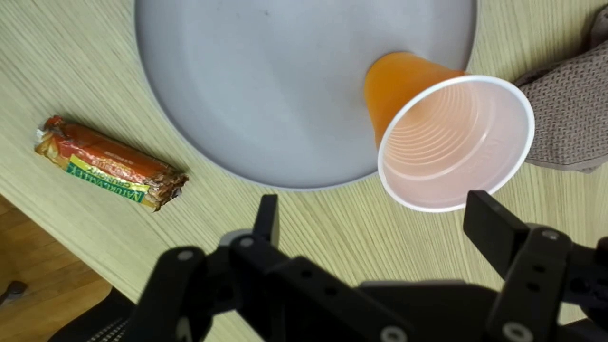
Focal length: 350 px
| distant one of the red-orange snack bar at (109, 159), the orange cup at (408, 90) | The red-orange snack bar |
